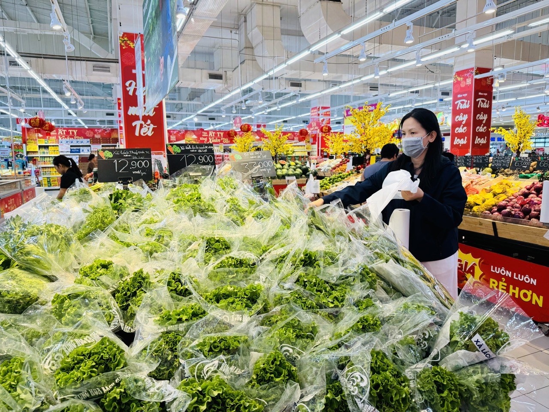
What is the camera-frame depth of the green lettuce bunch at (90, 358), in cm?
85.4
